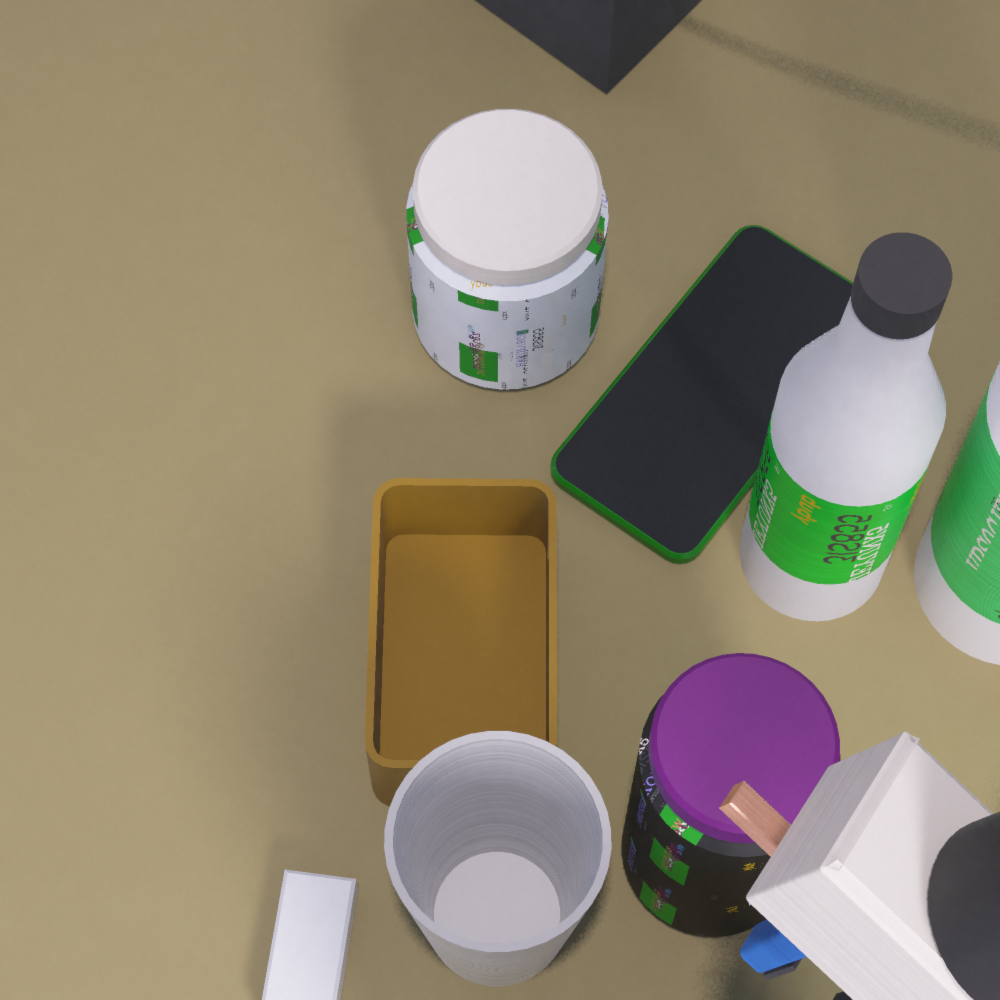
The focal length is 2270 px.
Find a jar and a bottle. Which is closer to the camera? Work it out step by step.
Jar: pixel (506, 248), depth: about 87.6 cm
Bottle: pixel (850, 439), depth: about 78.4 cm
Depths: 78.4 < 87.6
Closer: bottle
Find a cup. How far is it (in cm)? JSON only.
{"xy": [497, 852], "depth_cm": 87.9}
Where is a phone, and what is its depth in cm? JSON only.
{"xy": [700, 396], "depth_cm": 95.5}
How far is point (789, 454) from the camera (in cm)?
81.1
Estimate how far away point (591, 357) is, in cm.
97.2
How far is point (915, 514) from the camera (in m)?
0.942
